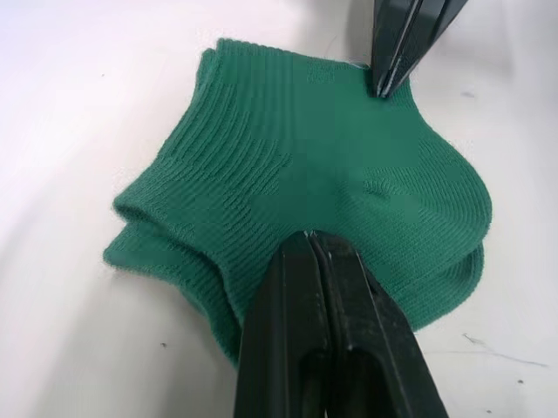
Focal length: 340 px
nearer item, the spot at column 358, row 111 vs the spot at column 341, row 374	spot at column 341, row 374
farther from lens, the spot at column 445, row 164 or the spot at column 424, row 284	spot at column 445, row 164
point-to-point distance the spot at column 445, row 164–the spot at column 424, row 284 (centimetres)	5
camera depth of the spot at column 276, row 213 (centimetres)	10
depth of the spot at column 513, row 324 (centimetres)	11
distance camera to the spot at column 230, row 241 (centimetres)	9
